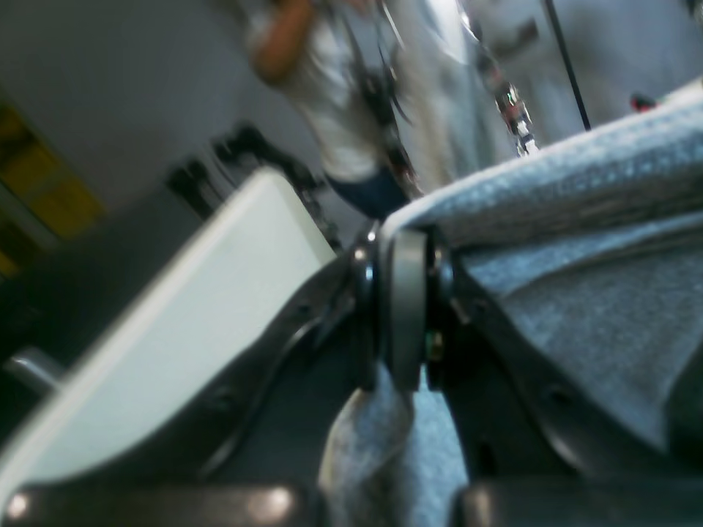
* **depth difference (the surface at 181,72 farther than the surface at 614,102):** 0.7 metres
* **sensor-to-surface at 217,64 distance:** 2.7 metres
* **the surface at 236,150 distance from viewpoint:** 2.1 metres
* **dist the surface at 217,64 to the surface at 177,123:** 0.5 metres
